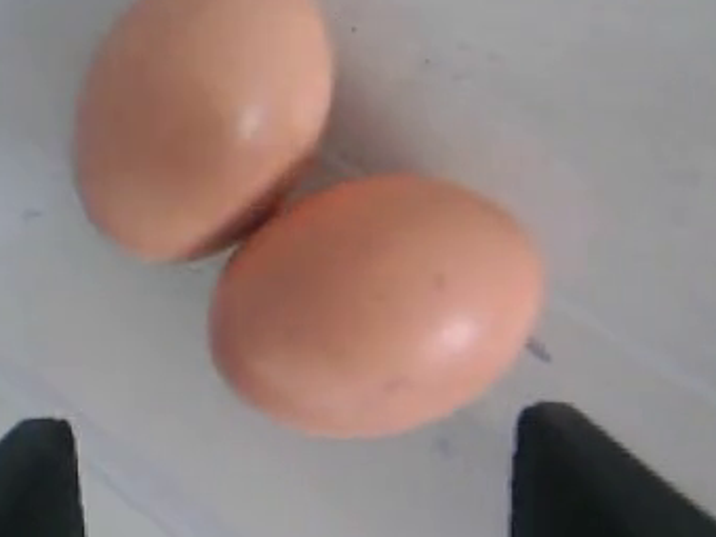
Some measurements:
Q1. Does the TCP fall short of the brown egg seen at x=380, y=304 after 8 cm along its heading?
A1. nope

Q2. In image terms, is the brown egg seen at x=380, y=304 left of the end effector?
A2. nope

